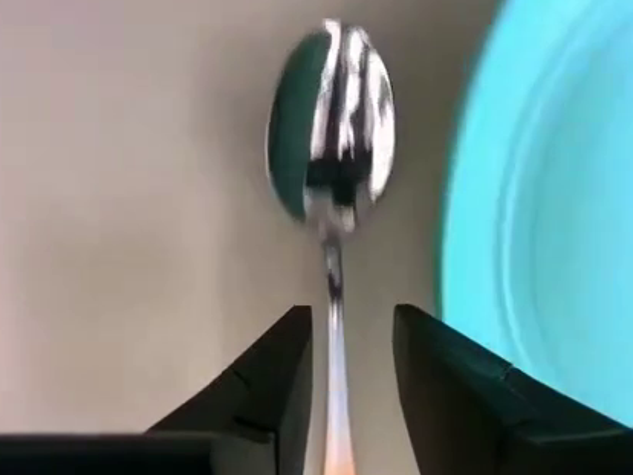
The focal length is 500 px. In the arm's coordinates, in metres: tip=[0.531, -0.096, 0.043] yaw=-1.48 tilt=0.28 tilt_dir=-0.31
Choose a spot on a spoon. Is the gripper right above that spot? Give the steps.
Spoon: pixel (331, 122)
Going straight down, the gripper lands at: (338, 299)
Gap right in the picture ≈ -0.007 m
Gap up in the picture ≈ 0.046 m
Picture right, in the arm's axes = (cos(yaw), sin(yaw)) = (cos(-1.48), sin(-1.48)) = (0.091, -0.996)
Picture up, in the arm's axes = (-sin(yaw), cos(yaw)) = (0.996, 0.091)
Move = gap right * picture right + gap up * picture up = -0.007 * (0.091, -0.996) + 0.046 * (0.996, 0.091) = (0.045, 0.011) m
Target = tip + move = (0.531, -0.096) + (0.045, 0.011) = (0.576, -0.085) m
Length of the move = sqrt(0.045^2 + 0.011^2) = 0.046 m
Lined up (within 0.02 m)? 0.046 >= 0.02, so no
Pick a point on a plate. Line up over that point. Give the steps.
Plate: pixel (623, 255)
Going straight down, the gripper lands at: (338, 299)
Gap right in the picture ≈ 0.087 m
Gap up in the picture ≈ 0.012 m
Picture right, in the arm's axes = (cos(yaw), sin(yaw)) = (cos(-1.48), sin(-1.48)) = (0.091, -0.996)
Picture up, in the arm's axes = (-sin(yaw), cos(yaw)) = (0.996, 0.091)
Move = gap right * picture right + gap up * picture up = 0.087 * (0.091, -0.996) + 0.012 * (0.996, 0.091) = (0.020, -0.086) m
Target = tip + move = (0.531, -0.096) + (0.020, -0.086) = (0.551, -0.182) m
Length of the move = sqrt(0.020^2 + (-0.086)^2) = 0.088 m
Lined up before moving (within 0.02 m)? 0.088 >= 0.02, so no
